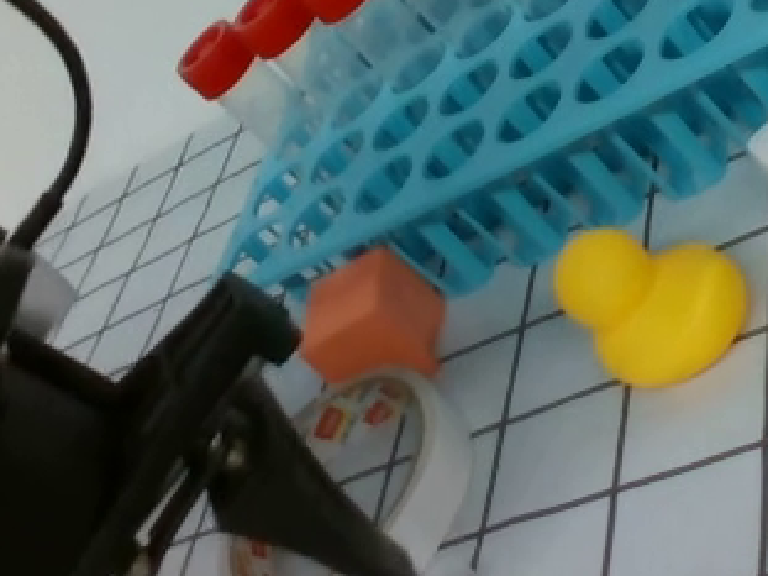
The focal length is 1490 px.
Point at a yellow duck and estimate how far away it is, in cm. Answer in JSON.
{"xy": [670, 310], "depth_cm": 39.4}
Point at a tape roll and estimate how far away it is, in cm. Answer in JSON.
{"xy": [384, 433], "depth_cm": 46.5}
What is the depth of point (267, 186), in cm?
54.4
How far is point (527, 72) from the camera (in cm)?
48.8
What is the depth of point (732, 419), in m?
0.382
